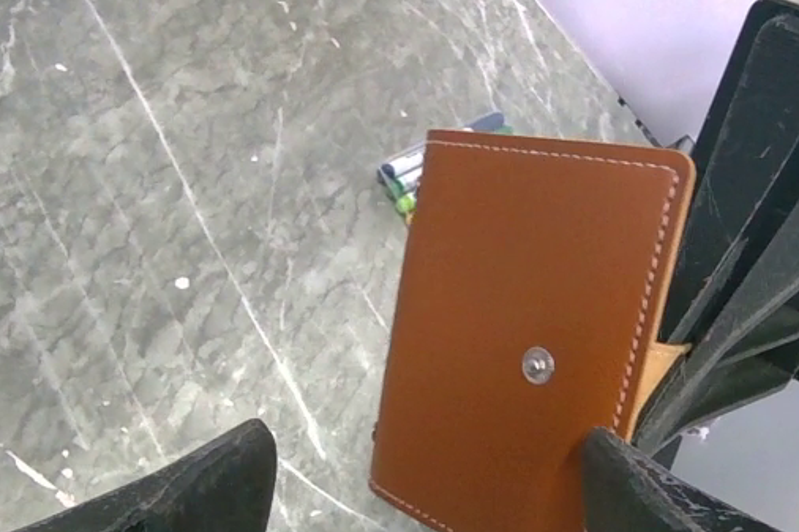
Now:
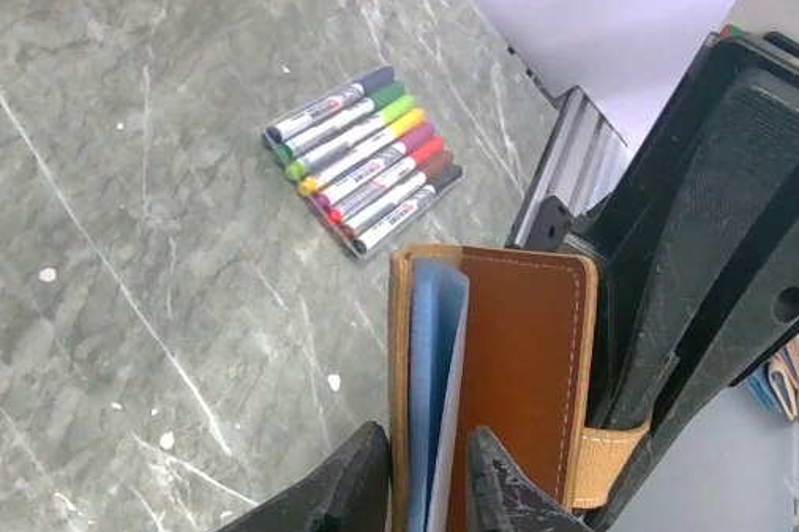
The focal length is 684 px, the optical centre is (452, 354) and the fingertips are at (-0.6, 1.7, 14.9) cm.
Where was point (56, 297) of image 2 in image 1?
[187, 303]
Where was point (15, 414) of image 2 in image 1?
[143, 401]
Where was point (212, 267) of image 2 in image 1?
[322, 286]
